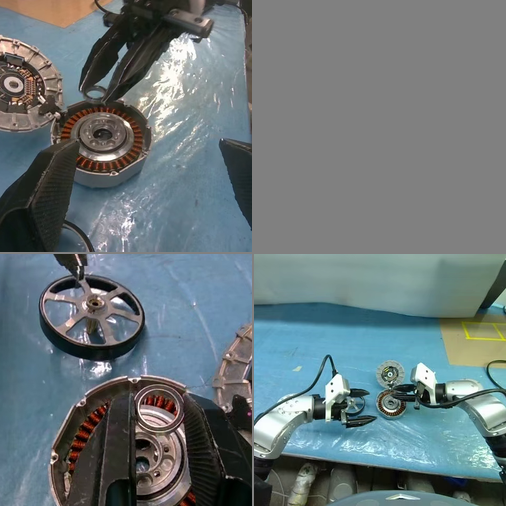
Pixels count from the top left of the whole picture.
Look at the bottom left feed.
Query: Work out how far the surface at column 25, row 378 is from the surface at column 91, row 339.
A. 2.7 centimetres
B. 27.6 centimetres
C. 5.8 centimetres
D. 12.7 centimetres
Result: C
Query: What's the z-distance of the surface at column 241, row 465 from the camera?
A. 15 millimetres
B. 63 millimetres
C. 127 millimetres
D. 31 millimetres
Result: B
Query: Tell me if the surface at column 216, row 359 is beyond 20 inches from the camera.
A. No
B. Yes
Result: A
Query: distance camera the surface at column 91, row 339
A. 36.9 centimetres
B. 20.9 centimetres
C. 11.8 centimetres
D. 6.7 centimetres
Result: B
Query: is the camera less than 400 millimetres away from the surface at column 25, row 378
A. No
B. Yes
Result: B
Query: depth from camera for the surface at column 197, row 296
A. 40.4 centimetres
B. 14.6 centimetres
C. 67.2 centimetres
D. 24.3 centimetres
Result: D
